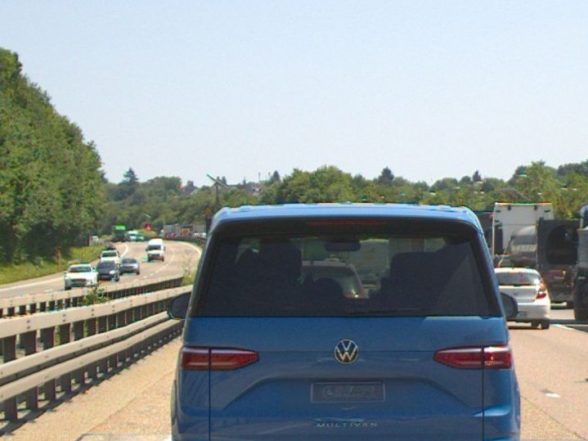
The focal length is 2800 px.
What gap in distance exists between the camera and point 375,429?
14277 millimetres

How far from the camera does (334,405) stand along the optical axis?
1445 cm

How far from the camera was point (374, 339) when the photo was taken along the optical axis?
1435cm

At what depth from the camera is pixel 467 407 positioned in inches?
568

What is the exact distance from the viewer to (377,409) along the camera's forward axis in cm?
1438

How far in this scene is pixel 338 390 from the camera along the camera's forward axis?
14.4 meters

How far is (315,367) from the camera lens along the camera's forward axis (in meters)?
14.4

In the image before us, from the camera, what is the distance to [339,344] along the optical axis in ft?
47.1
